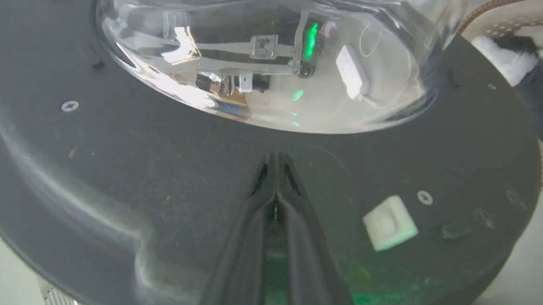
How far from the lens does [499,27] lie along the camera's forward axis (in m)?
0.341

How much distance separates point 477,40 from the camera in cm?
34.1

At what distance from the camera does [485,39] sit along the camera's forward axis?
0.334m

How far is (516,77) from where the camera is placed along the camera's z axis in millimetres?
316

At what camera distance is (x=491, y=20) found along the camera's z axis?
13.16 inches
